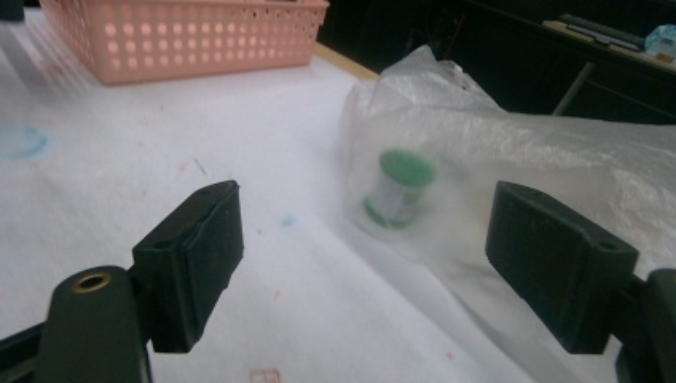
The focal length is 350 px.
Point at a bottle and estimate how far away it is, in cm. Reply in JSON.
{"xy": [399, 190], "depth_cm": 22.8}
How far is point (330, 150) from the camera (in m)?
0.33
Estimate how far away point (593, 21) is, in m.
1.27
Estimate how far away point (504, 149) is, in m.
0.19
